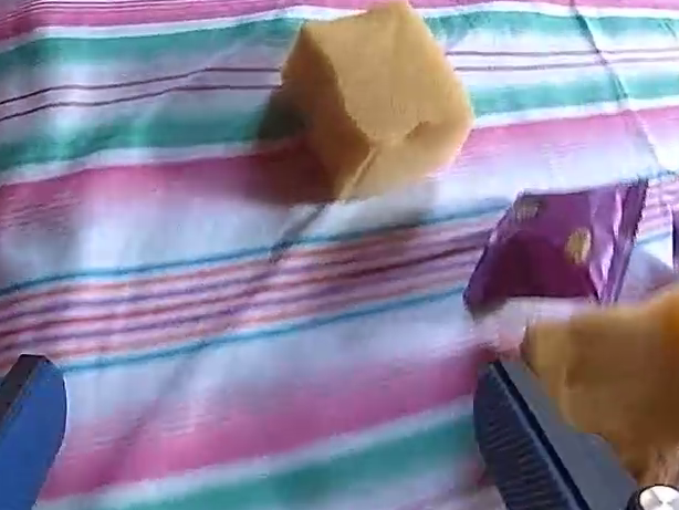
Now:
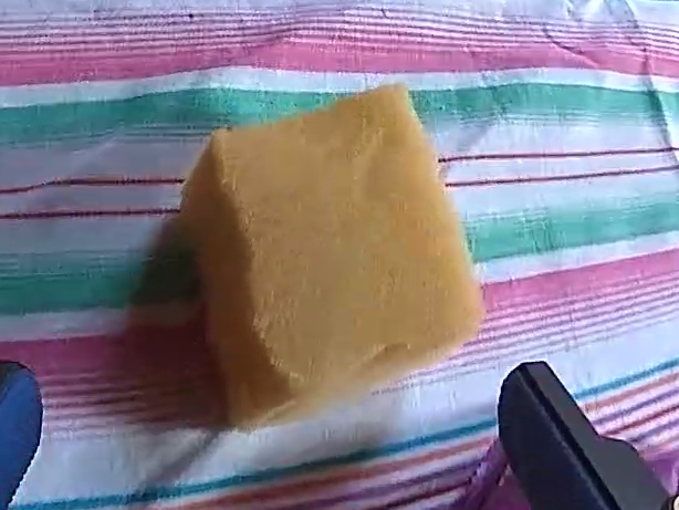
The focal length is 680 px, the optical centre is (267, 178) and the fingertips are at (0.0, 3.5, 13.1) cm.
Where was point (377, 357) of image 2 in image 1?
[417, 135]
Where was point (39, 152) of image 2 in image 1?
[186, 56]
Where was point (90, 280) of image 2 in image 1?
[232, 124]
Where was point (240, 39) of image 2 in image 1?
out of view
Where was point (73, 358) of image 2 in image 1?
[227, 168]
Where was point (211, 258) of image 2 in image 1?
[307, 100]
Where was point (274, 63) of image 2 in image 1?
[323, 4]
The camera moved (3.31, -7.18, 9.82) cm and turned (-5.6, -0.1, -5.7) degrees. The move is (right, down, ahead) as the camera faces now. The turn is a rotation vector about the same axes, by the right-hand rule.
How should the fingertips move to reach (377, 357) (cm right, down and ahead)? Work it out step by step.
Match in image 1: (417, 135)
Lens distortion: small
With the camera's turn undone = (417, 135) rotated by (5.6, 0.1, 5.7) degrees = (427, 83)
Shift in y = 83 - 357 = -274 px
Pixels from centre = 83 - 178 = -95 px
Depth = (focal length · move down - pixels from centre · move ahead) / shift = (680 · (-7.18) - (-95) · 9.82) / (-274) = (-4882.4 - (-932.9)) / (-274) = -3949.5 / (-274) = 14.4 cm
Right of the camera = (x - centre x) · depth / focal length = (377 - 267) · 14.4 / 680 = 2.3 cm
Down from the camera = (y - centre y) · depth / focal length = (357 - 178) · 14.4 / 680 = 3.8 cm
Offset = (right, down, depth) - fingertips = (2.3, 3.8, 14.4) - (0.0, 3.5, 13.1) = (2.3, 0.3, 1.3) cm
Between the fingers? maybe
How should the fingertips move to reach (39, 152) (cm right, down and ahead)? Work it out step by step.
Match in image 1: (186, 56)
Lens distortion: small
With the camera's turn undone = (186, 56) rotated by (5.6, 0.1, 5.7) degrees = (201, -22)
Shift in y = -22 - 152 = -174 px
Pixels from centre = -22 - 178 = -200 px
Depth = (focal length · move down - pixels from centre · move ahead) / shift = (680 · (-7.18) - (-200) · 9.82) / (-174) = (-4882.4 - (-1964)) / (-174) = -2918.4 / (-174) = 16.8 cm
Right of the camera ≈ -5.9 cm
Down from the camera ≈ -0.7 cm
Offset = (right, down, depth) - fingertips = (-5.9, -0.7, 16.8) - (0.0, 3.5, 13.1) = (-5.9, -4.2, 3.7) cm
Between the fingers? no
